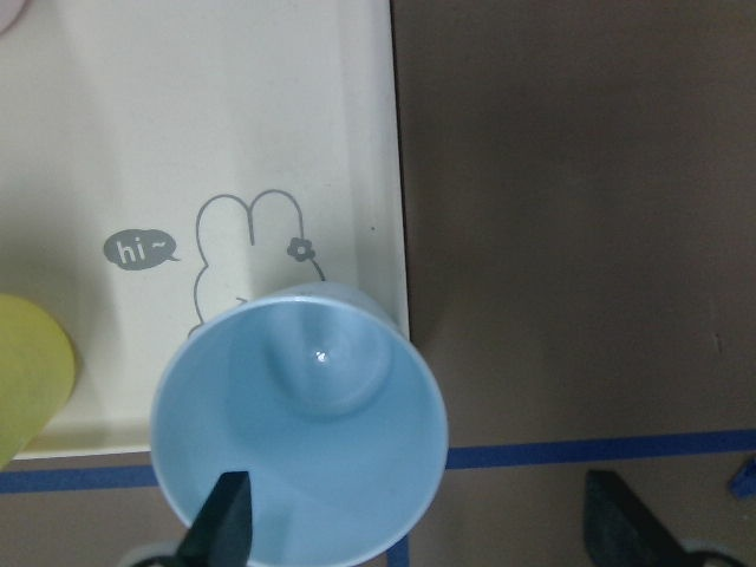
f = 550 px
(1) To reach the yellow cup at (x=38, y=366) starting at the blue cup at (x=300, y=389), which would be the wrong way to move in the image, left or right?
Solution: right
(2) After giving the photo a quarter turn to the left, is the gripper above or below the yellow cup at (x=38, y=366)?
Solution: above
